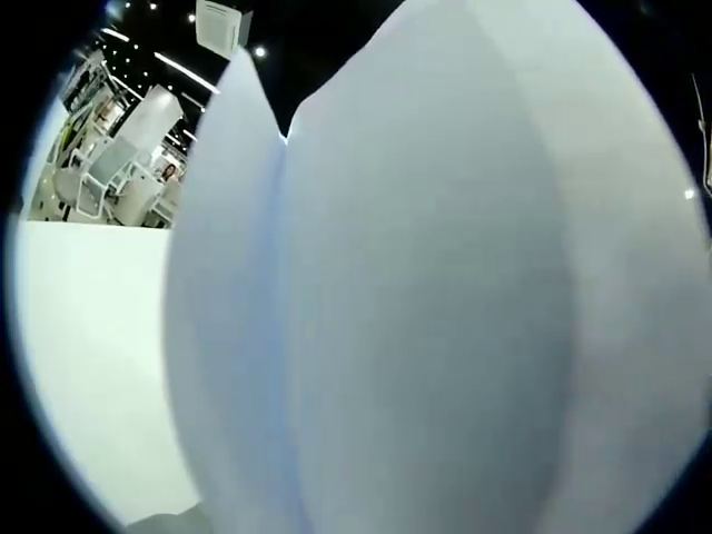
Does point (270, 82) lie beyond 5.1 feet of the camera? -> yep
